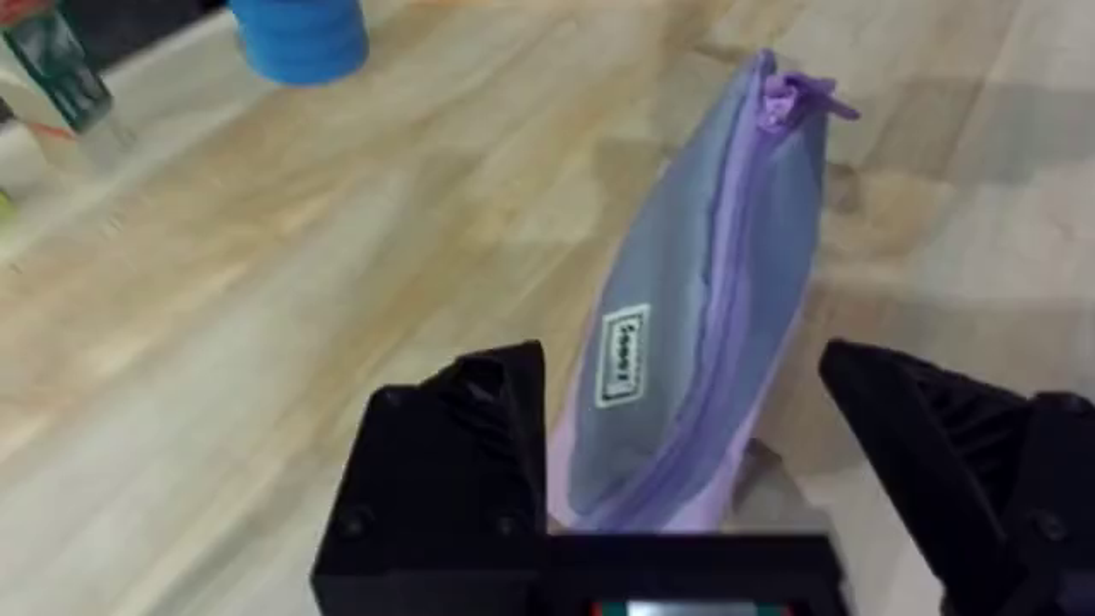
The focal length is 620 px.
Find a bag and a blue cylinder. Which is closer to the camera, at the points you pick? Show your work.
Bag: pixel (702, 296), depth ≈ 20.3 cm
Blue cylinder: pixel (305, 36), depth ≈ 36.0 cm
Compare the depths: 20.3 < 36.0
Closer: bag
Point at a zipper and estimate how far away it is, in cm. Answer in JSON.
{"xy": [793, 94], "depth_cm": 23.4}
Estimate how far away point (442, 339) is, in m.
0.294
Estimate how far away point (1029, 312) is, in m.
0.331
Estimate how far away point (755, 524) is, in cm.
25.9
